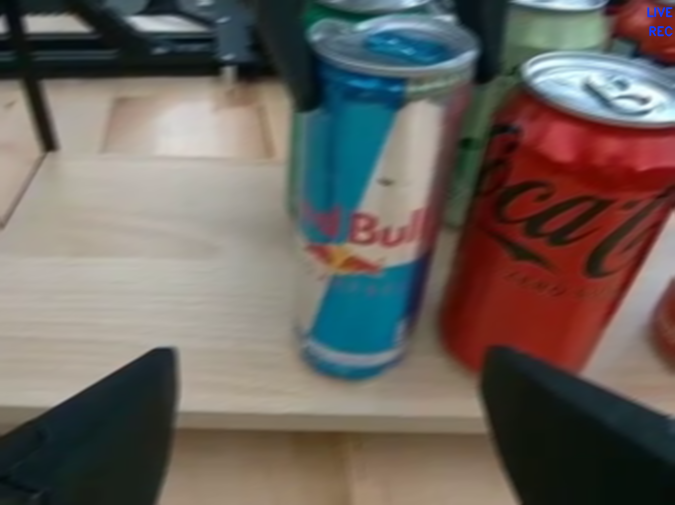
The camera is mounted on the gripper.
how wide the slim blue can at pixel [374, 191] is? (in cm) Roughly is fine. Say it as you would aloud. Five centimetres
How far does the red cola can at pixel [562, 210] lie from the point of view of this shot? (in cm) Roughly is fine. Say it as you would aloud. Nineteen centimetres
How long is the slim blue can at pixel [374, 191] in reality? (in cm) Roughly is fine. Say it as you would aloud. Fourteen centimetres
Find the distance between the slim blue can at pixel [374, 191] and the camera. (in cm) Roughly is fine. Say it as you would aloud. Nineteen centimetres
